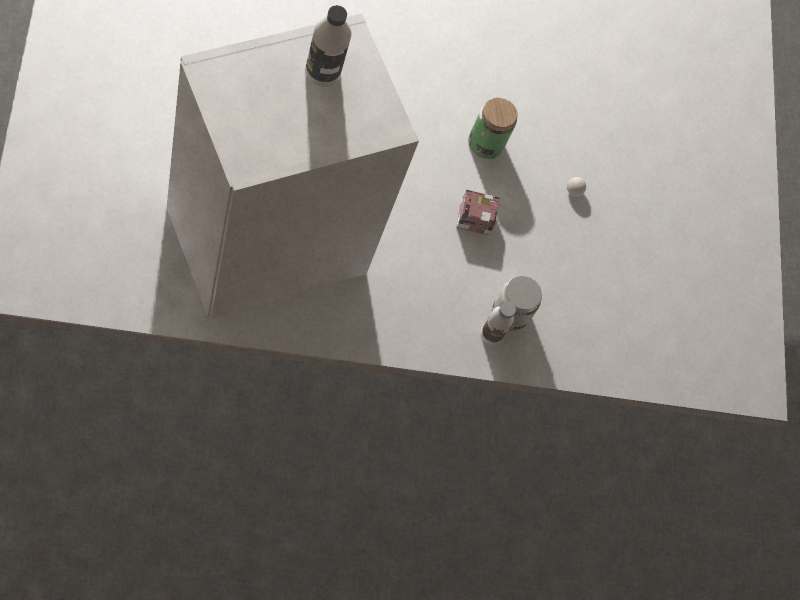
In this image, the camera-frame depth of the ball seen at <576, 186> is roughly 3.02 m.
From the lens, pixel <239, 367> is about 3.70 m away.
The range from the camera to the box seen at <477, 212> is 2.93 m.
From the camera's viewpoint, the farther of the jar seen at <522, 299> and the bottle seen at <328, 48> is the jar.
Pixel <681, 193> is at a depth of 3.11 m.
